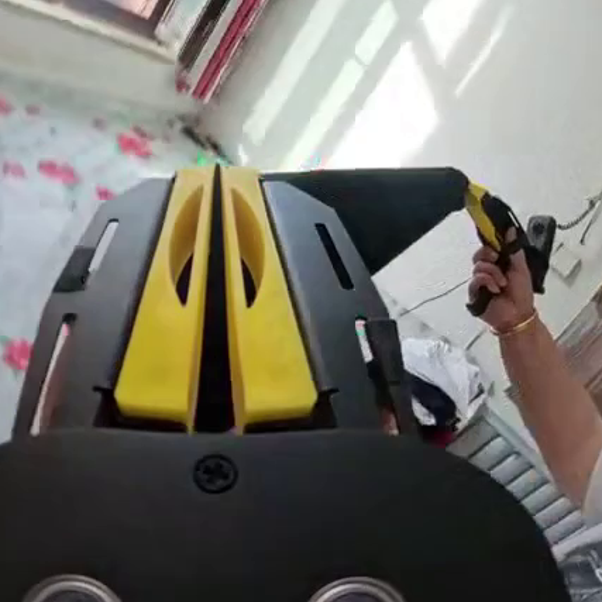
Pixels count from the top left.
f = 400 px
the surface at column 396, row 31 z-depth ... 1.48 m
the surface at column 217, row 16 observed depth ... 1.31 m
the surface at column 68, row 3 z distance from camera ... 1.18 m
